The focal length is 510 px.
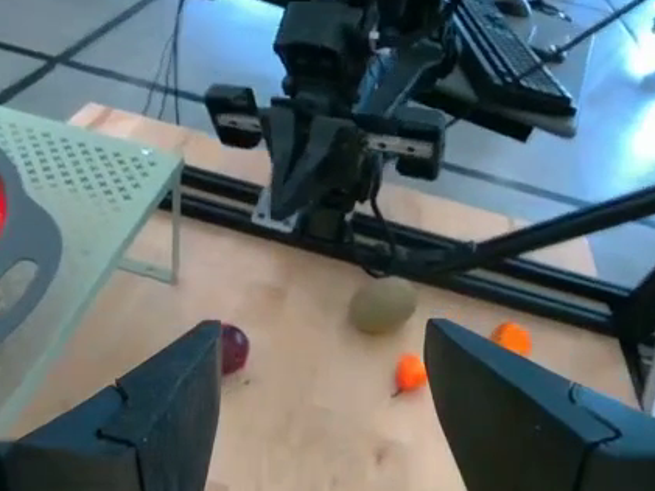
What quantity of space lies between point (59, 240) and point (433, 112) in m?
0.250

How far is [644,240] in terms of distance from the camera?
2107 millimetres

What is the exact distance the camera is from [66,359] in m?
0.417

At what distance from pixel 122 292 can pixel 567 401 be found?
0.474 m

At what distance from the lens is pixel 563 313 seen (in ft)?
1.928

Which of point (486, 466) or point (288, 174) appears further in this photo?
point (288, 174)

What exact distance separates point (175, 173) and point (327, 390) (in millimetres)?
235

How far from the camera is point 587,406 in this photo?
0.234 feet

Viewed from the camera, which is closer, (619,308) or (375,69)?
(375,69)

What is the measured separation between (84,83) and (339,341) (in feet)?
7.454

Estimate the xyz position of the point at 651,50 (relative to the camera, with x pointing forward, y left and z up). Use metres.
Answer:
(3.970, -2.371, 1.442)

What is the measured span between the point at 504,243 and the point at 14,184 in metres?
0.461

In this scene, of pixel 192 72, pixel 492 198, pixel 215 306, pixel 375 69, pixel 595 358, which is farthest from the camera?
pixel 192 72

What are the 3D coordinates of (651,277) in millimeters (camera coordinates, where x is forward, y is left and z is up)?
(549, -329, -33)

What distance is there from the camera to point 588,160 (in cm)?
258.8

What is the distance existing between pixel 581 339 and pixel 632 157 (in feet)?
8.290

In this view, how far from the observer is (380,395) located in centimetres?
46.8

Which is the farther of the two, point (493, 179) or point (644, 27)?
point (644, 27)

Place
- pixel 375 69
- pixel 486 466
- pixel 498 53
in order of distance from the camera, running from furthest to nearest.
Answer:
1. pixel 498 53
2. pixel 375 69
3. pixel 486 466

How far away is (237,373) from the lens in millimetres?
449

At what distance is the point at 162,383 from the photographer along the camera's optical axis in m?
0.072

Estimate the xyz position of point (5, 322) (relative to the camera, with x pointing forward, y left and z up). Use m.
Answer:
(0.184, 0.126, -0.030)

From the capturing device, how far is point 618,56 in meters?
3.810
